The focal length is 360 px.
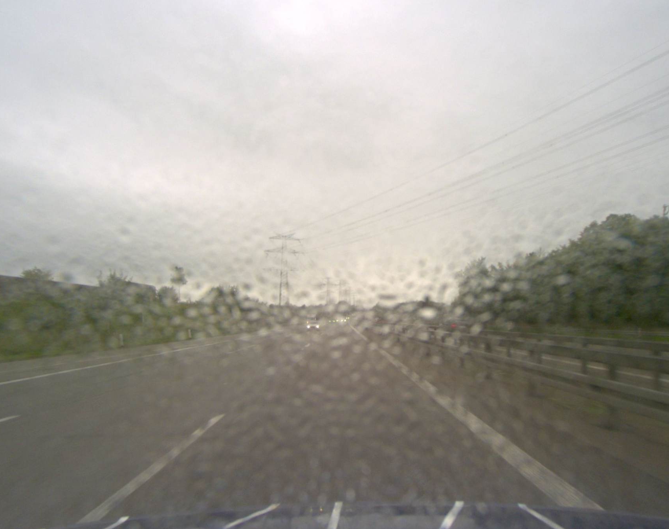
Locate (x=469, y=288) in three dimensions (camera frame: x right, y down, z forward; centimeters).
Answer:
(2847, 538, 7502)

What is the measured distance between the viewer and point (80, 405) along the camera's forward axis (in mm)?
7274

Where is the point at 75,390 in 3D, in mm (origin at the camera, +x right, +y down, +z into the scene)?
(-6921, 3362, 9227)

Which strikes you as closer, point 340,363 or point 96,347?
point 340,363

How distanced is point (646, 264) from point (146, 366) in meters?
47.2

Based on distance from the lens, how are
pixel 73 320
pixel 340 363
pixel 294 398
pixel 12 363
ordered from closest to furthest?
pixel 294 398 < pixel 340 363 < pixel 12 363 < pixel 73 320

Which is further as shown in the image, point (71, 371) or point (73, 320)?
point (73, 320)

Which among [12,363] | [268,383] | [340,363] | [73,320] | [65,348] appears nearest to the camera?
[268,383]

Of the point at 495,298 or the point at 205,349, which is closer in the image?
the point at 205,349

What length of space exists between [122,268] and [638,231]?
5217 cm

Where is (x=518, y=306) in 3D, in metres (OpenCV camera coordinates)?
(30.07, 7.05, 57.66)

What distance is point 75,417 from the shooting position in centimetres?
635

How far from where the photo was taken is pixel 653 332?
31.2m

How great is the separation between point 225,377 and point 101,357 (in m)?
12.5

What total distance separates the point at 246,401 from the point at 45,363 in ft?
50.6

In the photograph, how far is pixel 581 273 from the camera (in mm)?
50130

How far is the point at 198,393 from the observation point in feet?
26.9

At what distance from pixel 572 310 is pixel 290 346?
137 ft

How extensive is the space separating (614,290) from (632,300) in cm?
205

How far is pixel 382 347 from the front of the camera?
1925 centimetres

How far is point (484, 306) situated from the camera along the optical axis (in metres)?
71.4

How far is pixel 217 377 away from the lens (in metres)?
10.4

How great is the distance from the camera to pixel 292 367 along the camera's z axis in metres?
12.2
